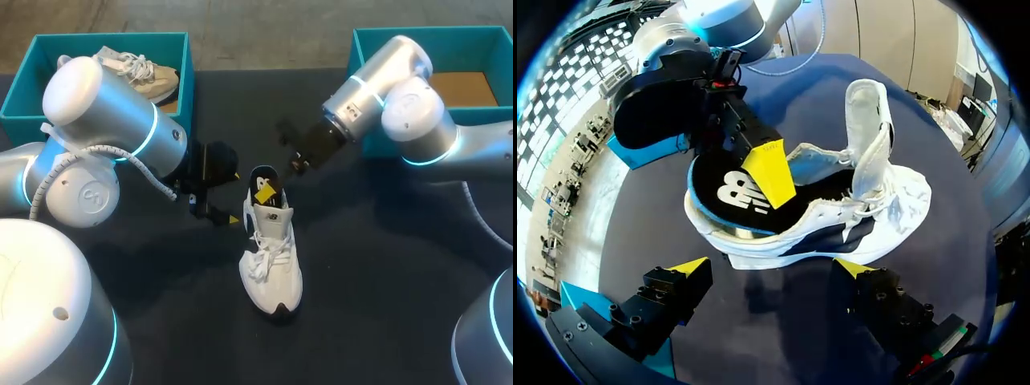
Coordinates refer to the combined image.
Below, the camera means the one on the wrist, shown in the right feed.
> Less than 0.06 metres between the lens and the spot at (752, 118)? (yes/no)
No.
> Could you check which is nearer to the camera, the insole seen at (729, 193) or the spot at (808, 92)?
The insole seen at (729, 193).
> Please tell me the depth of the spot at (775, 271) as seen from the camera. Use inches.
About 7.8 inches.
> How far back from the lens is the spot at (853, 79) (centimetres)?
About 42.2 centimetres.
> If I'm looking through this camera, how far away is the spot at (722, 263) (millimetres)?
About 216 millimetres.
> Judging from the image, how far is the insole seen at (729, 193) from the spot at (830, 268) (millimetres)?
About 150 millimetres.
